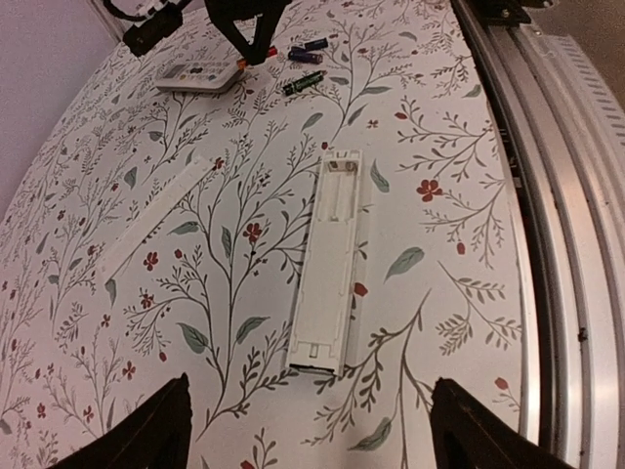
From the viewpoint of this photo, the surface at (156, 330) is 8.9 inches away.
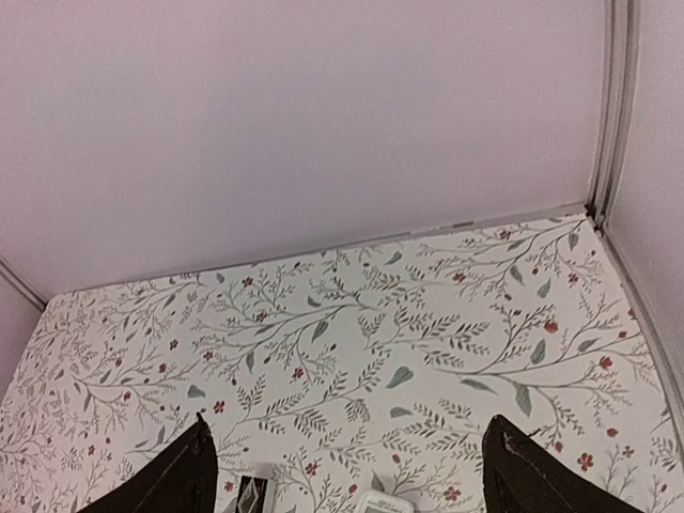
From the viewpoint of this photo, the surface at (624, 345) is 11.7 inches away.
